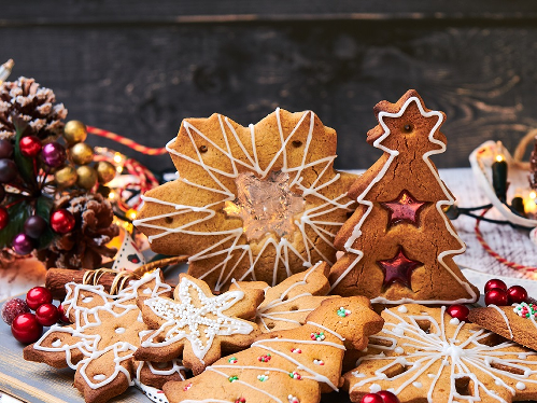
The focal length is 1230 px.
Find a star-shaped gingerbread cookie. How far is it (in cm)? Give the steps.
Position in the image: (103, 341)
Edges: (32, 361), (169, 290)
Size in pixels = √((169 - 32)² + (361 - 290)²) = 154 px
Real size ≈ 8.1 cm
Distance = focal length · real size / size in pixels = 1230 · 8.1 / 154 = 64.7 cm
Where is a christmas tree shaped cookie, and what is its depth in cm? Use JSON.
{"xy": [270, 384], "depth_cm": 60.2}
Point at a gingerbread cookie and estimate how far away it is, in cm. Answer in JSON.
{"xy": [451, 366], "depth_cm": 62.8}
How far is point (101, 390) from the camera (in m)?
0.624
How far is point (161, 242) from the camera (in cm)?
68.3
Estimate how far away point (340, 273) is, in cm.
68.9
